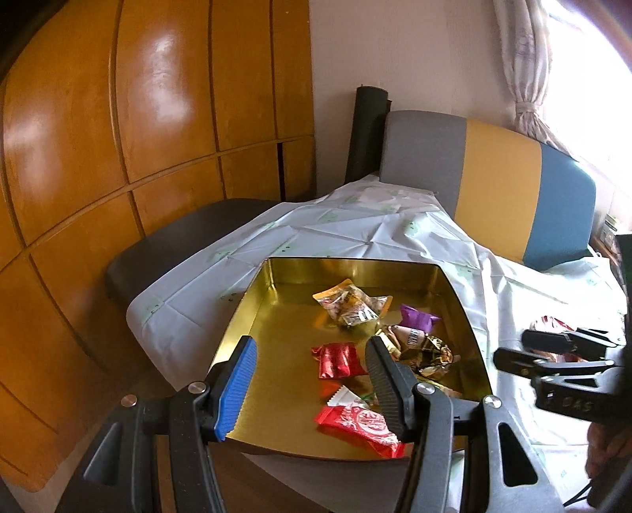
Input: Tell me the distance between the gold tray located at (355,263) and the surface at (301,409). Measure in m. A rough figure will do.
Output: 0.22 m.
Input: Tell me the distance between the dark seat located at (177,245) and the surface at (286,103). Measure in m. A rough figure will do.
Output: 0.97 m.
Input: Tell me the distance between the surface at (357,117) and the surface at (363,439). Measure in m. A rough figure will do.
Output: 1.29 m.
Input: Tell me the distance between the surface at (426,83) and the surface at (411,309). Measure in m. A rough figure will do.
Output: 1.27 m.
Input: distance camera the surface at (363,439)
Measure in m. A rough figure will do.
Output: 0.20 m.
Input: Is the dark seat located at (177,245) located more distant from the camera compared to the gold tray located at (355,263)? Answer yes or no.
Output: Yes.
Input: The surface at (286,103) closer than the surface at (411,309)? Answer yes or no.
Output: No.
